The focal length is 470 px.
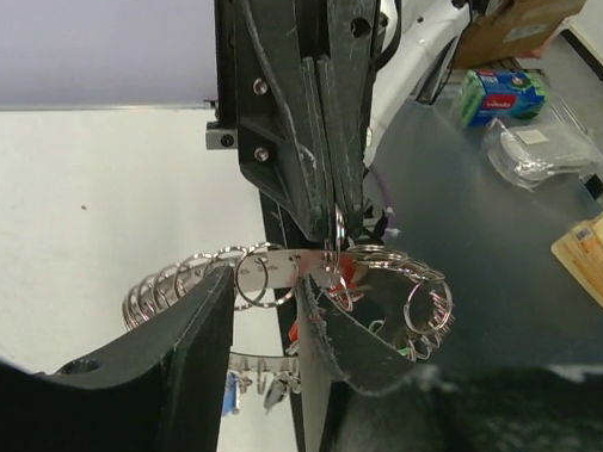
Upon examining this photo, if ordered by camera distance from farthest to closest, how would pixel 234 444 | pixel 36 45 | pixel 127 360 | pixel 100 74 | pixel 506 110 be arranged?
pixel 506 110 > pixel 100 74 > pixel 36 45 > pixel 234 444 > pixel 127 360

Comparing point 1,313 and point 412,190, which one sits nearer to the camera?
point 1,313

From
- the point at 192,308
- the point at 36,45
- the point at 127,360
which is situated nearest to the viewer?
the point at 127,360

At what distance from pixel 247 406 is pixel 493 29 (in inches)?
31.33

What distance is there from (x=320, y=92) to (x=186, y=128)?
1.925 feet

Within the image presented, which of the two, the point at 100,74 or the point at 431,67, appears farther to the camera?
the point at 431,67

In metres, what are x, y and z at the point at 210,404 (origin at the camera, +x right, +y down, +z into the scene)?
(-0.021, 0.042, 0.109)

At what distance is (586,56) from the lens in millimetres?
2583

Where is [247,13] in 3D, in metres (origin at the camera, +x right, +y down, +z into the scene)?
(-0.020, -0.080, 0.176)

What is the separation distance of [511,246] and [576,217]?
140 millimetres

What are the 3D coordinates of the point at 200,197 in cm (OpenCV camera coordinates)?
(-14.0, -4.0, 64.4)

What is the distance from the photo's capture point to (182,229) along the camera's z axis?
60.8cm

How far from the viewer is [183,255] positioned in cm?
58.6

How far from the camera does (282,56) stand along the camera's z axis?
0.566ft

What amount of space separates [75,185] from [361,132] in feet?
1.838

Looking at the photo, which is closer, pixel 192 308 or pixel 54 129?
pixel 192 308

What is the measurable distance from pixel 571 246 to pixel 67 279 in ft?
2.138

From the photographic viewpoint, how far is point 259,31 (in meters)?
0.174

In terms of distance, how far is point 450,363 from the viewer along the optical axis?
0.558 m

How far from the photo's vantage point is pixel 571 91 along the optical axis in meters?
2.409

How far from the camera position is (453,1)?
1.527 feet

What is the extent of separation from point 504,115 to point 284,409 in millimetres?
595

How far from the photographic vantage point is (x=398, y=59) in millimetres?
475
